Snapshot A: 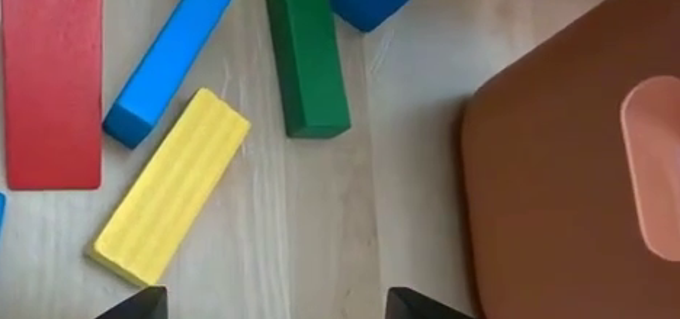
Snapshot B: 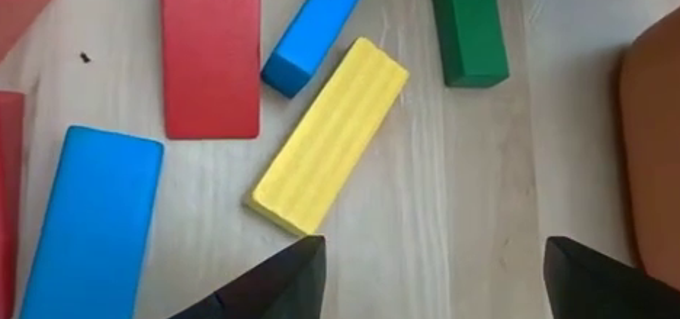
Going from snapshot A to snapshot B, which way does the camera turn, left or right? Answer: left
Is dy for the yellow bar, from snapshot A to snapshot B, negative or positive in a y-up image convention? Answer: positive
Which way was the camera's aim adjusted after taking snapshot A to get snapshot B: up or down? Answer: down
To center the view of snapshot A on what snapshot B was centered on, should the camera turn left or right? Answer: left
